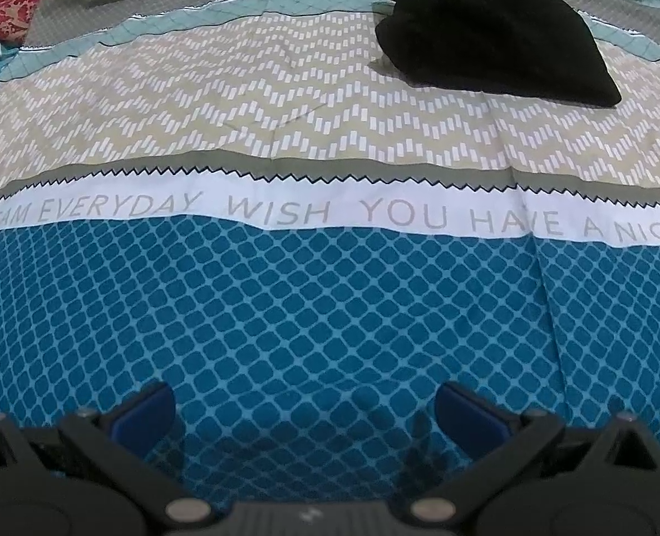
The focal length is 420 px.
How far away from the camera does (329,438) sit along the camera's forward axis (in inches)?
6.51

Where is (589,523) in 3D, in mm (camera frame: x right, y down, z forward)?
(43, 41, 48)

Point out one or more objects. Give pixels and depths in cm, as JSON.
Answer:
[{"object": "bedspread", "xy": [300, 308], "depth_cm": 20.6}]

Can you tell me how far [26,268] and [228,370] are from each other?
0.171 meters

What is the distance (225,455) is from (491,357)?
0.129 metres

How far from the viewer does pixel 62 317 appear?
20.3 centimetres

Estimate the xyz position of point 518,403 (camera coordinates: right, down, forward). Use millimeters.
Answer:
(87, 61, 169)

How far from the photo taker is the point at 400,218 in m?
0.238

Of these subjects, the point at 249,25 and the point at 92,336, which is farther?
the point at 249,25

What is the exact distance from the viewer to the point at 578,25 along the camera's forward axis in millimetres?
298

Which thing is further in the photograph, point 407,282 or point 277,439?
point 407,282

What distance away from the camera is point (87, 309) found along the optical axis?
0.674 feet

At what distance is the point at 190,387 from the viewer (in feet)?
0.589

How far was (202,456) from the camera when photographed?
0.161m

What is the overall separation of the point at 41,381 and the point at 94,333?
4.4cm

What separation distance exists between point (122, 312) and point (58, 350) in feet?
0.147

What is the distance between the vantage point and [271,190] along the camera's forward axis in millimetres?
254
